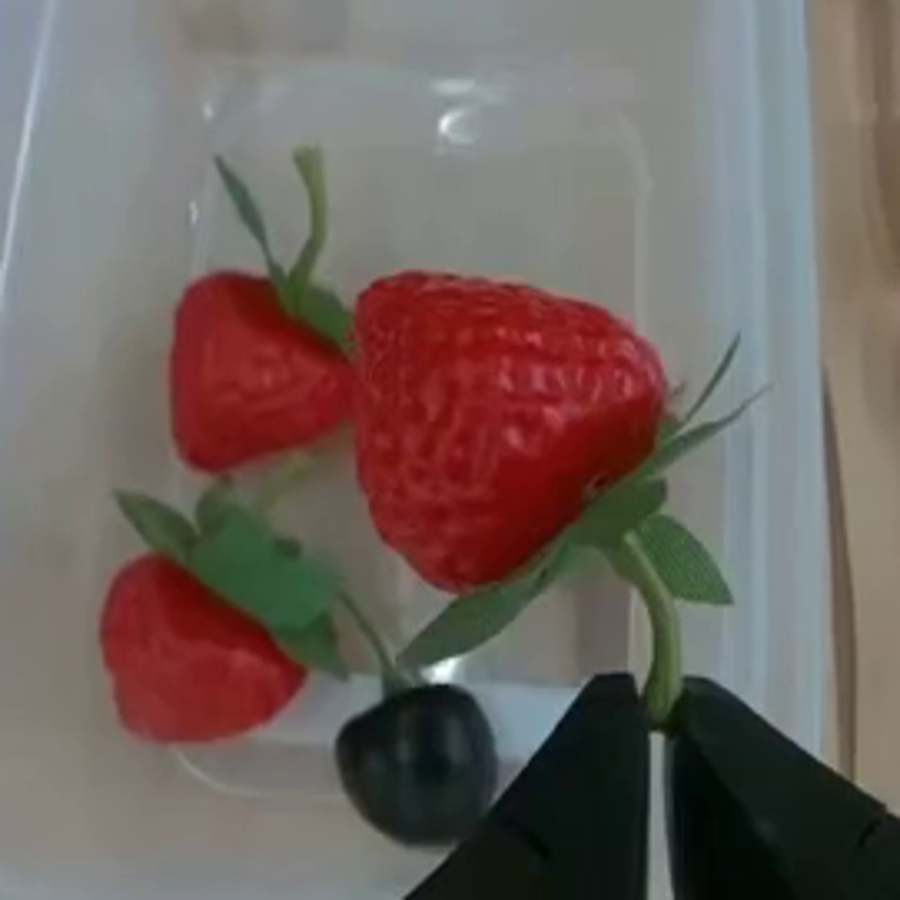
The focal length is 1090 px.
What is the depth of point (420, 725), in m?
0.153
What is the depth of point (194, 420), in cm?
16.0
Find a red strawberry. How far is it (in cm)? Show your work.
Location: (509, 396)
Opposite edges: (509, 283), (509, 572)
Size in the image = 572 − 283 = 289 px
Actual size ≈ 3.3 cm
Depth = focal length × actual size / size in the image = 1090 × 3.3 / 289 = 12.4 cm
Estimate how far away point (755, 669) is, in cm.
17.7
